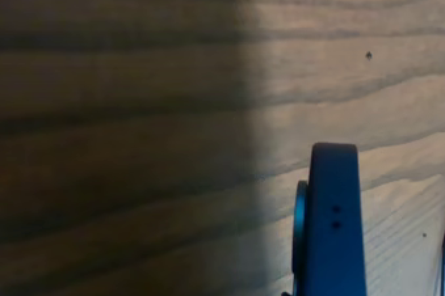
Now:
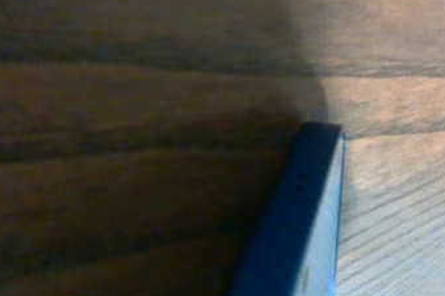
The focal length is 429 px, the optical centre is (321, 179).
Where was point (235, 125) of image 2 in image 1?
[232, 218]
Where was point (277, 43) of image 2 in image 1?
[254, 161]
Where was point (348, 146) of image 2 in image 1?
hidden
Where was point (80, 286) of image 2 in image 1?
out of view
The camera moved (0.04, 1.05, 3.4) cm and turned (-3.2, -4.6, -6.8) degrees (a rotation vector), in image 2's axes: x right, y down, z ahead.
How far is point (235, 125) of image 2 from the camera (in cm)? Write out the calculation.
Same point in image 1: (232, 218)
Lens distortion: small
Corrected for the turn = (232, 218) rotated by (3.2, 4.6, 6.8) degrees = (265, 185)
Parallax in y = 185 - 125 = 60 px
Pixels from centre = 185 - 179 = 6 px
Depth = (focal length * move down - pixels from centre * move ahead) / parallax = (429 * 1.05 - 6 * 3.4) / 60 = (450.45 - 20.4) / 60 = 430.05 / 60 = 7.2 cm
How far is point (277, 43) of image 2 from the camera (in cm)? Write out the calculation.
Same point in image 1: (254, 161)
Lens distortion: small
Corrected for the turn = (254, 161) rotated by (3.2, 4.6, 6.8) degrees = (293, 131)
Parallax in y = 131 - 43 = 88 px
Pixels from centre = 131 - 179 = -48 px
Depth = (focal length * move down - pixels from centre * move ahead) / parallax = (429 * 1.05 - (-48) * 3.4) / 88 = (450.45 - (-163.2)) / 88 = 613.65 / 88 = 7.0 cm
